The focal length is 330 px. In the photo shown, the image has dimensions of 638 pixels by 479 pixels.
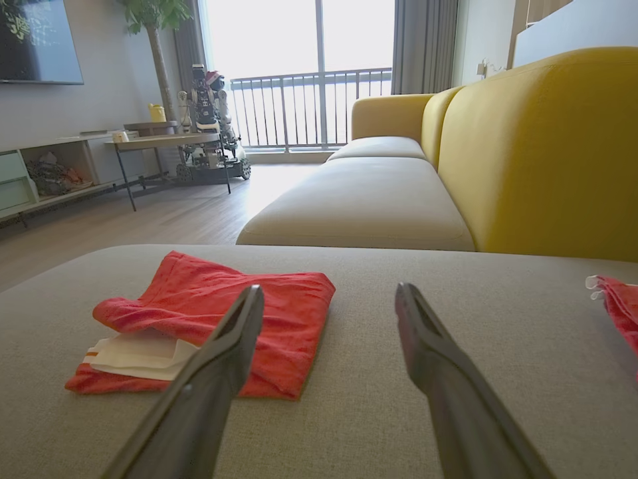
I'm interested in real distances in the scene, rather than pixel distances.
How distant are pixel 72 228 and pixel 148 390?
2.227 metres

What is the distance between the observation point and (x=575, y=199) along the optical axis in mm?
575

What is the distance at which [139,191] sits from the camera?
2.816m

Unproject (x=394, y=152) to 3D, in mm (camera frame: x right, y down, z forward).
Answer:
(416, -475, 1843)

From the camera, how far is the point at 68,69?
2.545 m

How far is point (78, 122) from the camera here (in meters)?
2.657

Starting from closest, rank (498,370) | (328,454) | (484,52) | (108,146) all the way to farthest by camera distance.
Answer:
(328,454) → (498,370) → (484,52) → (108,146)

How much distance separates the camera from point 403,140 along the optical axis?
2425 mm

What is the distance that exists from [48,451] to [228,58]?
451.8cm

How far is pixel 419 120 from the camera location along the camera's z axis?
8.875 feet

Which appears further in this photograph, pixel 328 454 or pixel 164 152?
pixel 164 152

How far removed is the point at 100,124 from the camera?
2851mm

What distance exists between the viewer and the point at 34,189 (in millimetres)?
2034

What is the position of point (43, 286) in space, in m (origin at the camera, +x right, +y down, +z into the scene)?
(-0.413, 0.070, 0.483)

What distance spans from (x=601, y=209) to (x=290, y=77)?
392.0 cm

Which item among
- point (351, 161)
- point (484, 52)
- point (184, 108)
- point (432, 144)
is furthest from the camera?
point (184, 108)

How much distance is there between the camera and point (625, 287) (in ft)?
0.952

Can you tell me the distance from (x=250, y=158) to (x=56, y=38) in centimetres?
206.0

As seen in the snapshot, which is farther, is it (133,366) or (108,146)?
(108,146)

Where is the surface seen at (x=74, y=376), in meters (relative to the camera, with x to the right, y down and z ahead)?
(-0.219, 0.123, 0.282)

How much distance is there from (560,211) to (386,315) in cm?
46.4

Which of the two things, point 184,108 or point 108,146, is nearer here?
point 108,146

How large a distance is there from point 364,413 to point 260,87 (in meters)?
4.331
